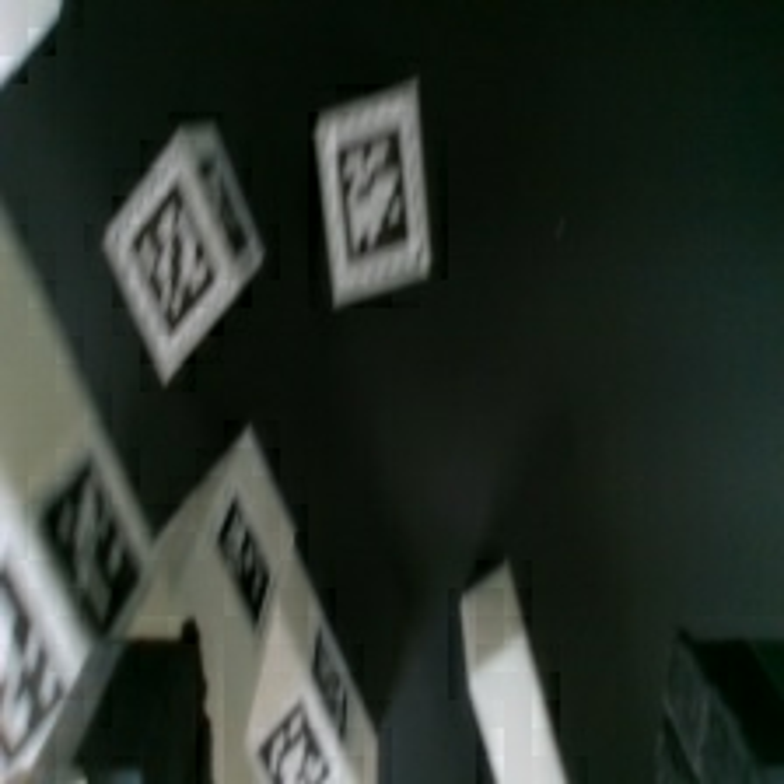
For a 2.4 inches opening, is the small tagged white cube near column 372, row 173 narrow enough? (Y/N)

Y

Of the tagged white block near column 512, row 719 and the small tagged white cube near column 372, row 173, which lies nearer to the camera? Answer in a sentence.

That would be the small tagged white cube.

